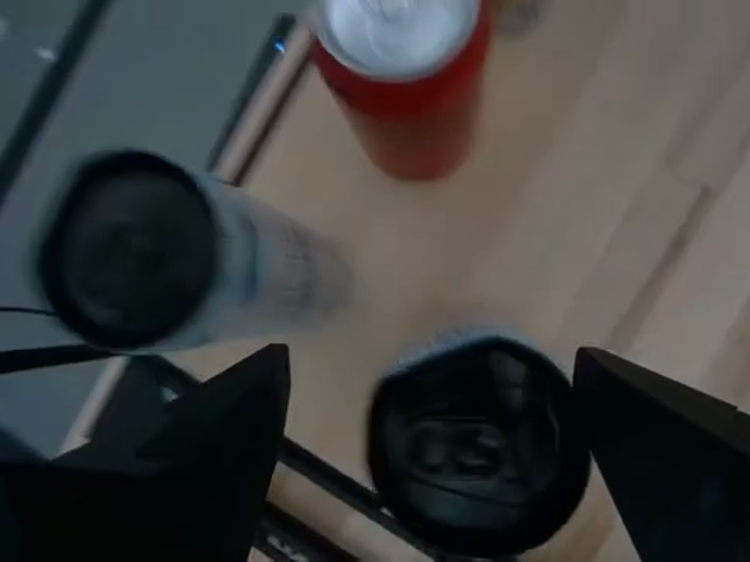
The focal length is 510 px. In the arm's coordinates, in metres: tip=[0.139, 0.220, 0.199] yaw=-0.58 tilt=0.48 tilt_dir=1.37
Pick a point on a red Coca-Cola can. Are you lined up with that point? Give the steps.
Red Coca-Cola can: at (402, 47)
Going straight down, the gripper lands at: (478, 348)
Offset right in the picture ≈ -0.018 m
Offset up in the picture ≈ 0.098 m
Picture right, in the arm's axes = (cos(yaw), sin(yaw)) = (cos(-0.58), sin(-0.58)) = (0.836, -0.548)
Picture up, in the arm's axes = (-sin(yaw), cos(yaw)) = (0.548, 0.836)
Move = offset right × picture right + offset up × picture up = -0.018 × (0.836, -0.548) + 0.098 × (0.548, 0.836) = (0.039, 0.092) m
New position = tip + move = (0.139, 0.220) + (0.039, 0.092) = (0.178, 0.312) m
Length of the move = √(0.039² + 0.092²) = 0.100 m
Lined up (within 0.02 m)? 0.100 ≥ 0.02, so no
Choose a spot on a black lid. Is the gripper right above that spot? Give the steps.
Black lid: at (127, 250)
Going straight down, the gripper lands at: (478, 348)
Offset right in the picture ≈ -0.085 m
Offset up in the picture ≈ 0.030 m
Picture right, in the arm's axes = (cos(yaw), sin(yaw)) = (cos(-0.58), sin(-0.58)) = (0.836, -0.548)
Picture up, in the arm's axes = (-sin(yaw), cos(yaw)) = (0.548, 0.836)
Move = offset right × picture right + offset up × picture up = -0.085 × (0.836, -0.548) + 0.030 × (0.548, 0.836) = (-0.055, 0.072) m
New position = tip + move = (0.139, 0.220) + (-0.055, 0.072) = (0.084, 0.292) m
Length of the move = √((-0.055)² + 0.072²) = 0.091 m
Lined up (within 0.02 m)? 0.091 ≥ 0.02, so no
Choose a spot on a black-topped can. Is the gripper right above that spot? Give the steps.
Black-topped can: at (180, 266)
Going straight down, the gripper lands at: (478, 348)
Offset right in the picture ≈ -0.071 m
Offset up in the picture ≈ 0.026 m
Picture right, in the arm's axes = (cos(yaw), sin(yaw)) = (cos(-0.58), sin(-0.58)) = (0.836, -0.548)
Picture up, in the arm's axes = (-sin(yaw), cos(yaw)) = (0.548, 0.836)
Move = offset right × picture right + offset up × picture up = -0.071 × (0.836, -0.548) + 0.026 × (0.548, 0.836) = (-0.045, 0.061) m
New position = tip + move = (0.139, 0.220) + (-0.045, 0.061) = (0.094, 0.281) m
Length of the move = √((-0.045)² + 0.061²) = 0.076 m
Lined up (within 0.02 m)? 0.076 ≥ 0.02, so no
